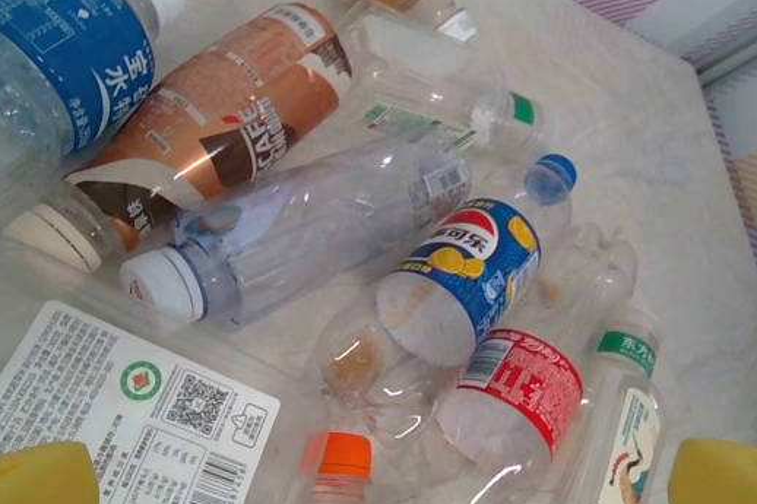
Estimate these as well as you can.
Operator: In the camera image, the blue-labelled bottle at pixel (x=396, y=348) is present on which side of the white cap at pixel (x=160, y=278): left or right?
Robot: right
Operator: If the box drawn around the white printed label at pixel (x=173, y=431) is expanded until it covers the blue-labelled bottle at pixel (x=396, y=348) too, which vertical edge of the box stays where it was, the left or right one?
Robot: left
